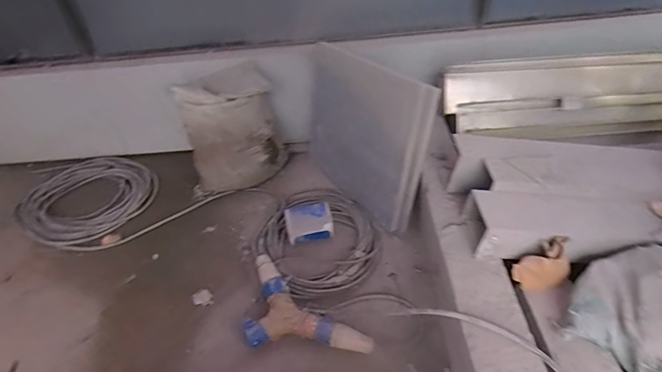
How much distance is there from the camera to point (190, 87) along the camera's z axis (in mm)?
1131

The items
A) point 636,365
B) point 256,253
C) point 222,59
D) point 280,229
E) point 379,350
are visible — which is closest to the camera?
point 636,365

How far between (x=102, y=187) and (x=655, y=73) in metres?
1.770

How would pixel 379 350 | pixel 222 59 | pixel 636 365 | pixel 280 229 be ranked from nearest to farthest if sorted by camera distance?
pixel 636 365
pixel 379 350
pixel 280 229
pixel 222 59

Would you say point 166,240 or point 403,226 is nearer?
point 403,226

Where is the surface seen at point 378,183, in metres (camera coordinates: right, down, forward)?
(0.135, -0.007, 1.123)

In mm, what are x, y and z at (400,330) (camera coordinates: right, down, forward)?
(158, 328, 898)

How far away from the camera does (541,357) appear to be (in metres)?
0.627

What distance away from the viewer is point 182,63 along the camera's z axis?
129.1cm

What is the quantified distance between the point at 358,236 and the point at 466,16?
2.547 ft

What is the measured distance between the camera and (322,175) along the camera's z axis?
1.433 meters

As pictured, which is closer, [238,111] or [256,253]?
[256,253]

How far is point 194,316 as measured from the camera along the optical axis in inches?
38.93

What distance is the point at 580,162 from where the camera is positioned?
2.797 feet

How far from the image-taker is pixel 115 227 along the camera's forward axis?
1261 mm

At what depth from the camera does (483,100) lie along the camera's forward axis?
112.5 cm

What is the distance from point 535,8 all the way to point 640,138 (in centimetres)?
49.0

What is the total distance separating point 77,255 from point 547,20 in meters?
1.589

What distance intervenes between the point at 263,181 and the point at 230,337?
56.4cm

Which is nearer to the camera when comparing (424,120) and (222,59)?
(424,120)

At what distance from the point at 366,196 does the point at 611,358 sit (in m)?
0.698

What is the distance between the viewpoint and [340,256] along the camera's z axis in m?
1.095

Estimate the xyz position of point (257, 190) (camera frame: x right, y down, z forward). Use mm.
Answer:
(-252, 14, 1358)
